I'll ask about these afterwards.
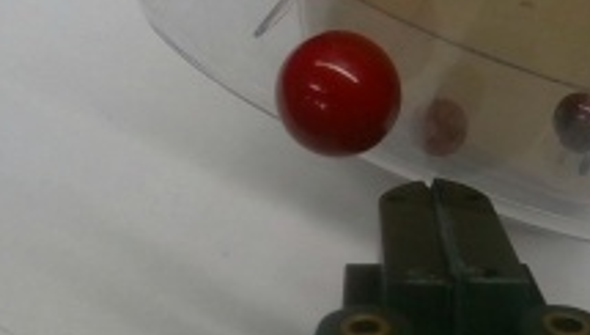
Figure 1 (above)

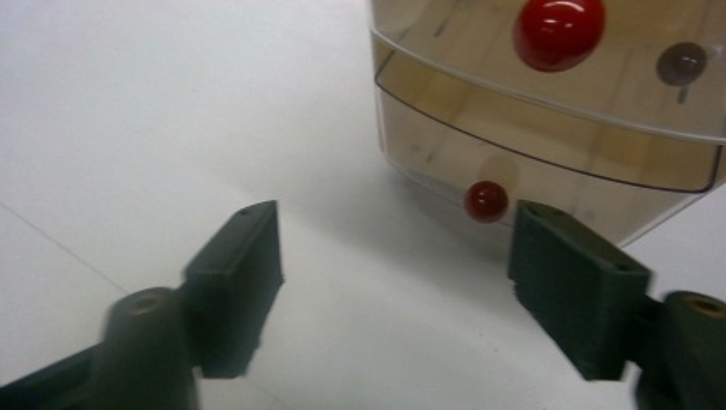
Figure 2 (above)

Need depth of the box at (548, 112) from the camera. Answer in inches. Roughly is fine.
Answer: About 8 inches from the camera.
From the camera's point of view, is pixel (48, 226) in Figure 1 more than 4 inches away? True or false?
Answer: true
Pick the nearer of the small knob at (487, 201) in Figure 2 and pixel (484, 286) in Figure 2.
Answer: Should be the small knob at (487, 201) in Figure 2.
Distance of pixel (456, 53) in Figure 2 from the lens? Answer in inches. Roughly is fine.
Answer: Estimated at 9 inches.
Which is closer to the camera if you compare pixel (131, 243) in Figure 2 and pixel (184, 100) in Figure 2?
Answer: Going with pixel (131, 243) in Figure 2.
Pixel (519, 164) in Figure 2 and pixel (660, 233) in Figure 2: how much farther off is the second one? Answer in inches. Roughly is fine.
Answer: Looks like 2 inches.
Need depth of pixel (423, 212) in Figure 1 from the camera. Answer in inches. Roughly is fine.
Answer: About 4 inches from the camera.
